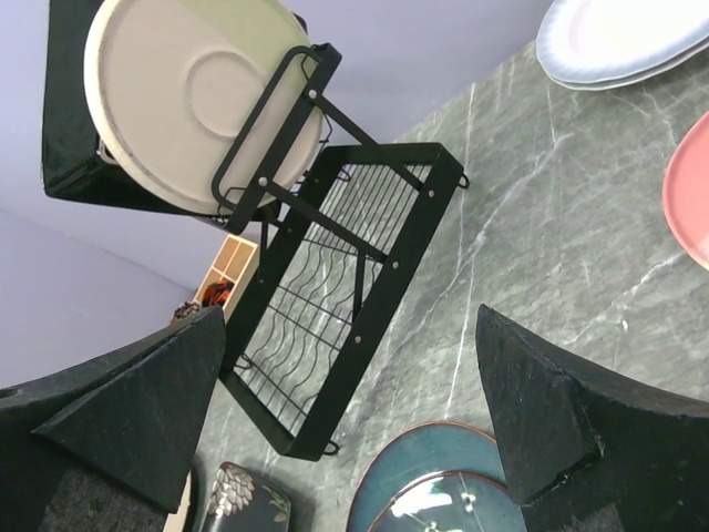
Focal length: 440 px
Would it be wrong to say the part of the round cream plate at <178, 71> is in the left half of the picture? Answer: No
If the frame stays fixed, which way must the picture move to put the round cream plate at <178, 71> in the centre, left or right? Answer: Right
